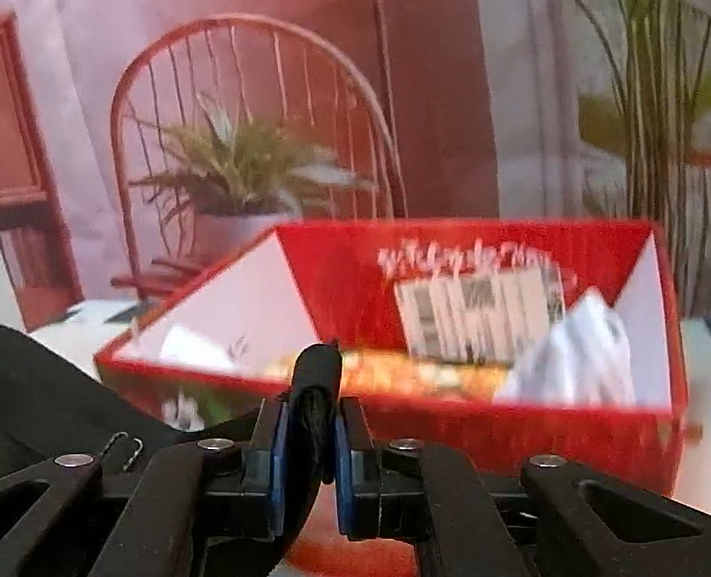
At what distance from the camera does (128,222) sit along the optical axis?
0.917 m

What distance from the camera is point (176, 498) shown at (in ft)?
0.258

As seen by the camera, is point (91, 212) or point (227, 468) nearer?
point (227, 468)

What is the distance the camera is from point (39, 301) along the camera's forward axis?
1.068 metres

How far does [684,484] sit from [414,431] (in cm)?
21.2

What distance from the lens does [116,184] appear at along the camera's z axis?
2.941 ft

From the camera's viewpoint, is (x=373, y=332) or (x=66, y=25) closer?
(x=373, y=332)

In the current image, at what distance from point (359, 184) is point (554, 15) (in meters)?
0.300

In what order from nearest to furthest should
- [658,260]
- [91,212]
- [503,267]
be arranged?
[658,260] < [503,267] < [91,212]

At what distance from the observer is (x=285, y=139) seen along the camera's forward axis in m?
0.773

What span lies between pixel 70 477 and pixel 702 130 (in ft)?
2.205

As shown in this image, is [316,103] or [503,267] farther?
[316,103]

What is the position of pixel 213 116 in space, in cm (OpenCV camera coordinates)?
(-17.9, -21.8, 79.4)

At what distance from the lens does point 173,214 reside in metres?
0.881

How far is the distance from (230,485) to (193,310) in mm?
362

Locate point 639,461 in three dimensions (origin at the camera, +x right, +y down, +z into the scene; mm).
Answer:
(118, 72, 247)

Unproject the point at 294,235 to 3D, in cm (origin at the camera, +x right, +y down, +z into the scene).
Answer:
(-5.0, -4.4, 54.0)

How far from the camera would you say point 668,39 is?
568mm

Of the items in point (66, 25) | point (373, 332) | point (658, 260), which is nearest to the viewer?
point (658, 260)

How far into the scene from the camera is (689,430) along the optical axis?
413 millimetres

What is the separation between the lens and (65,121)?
0.883 m

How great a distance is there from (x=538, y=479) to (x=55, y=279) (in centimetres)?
108.1

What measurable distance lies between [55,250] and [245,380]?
822 millimetres
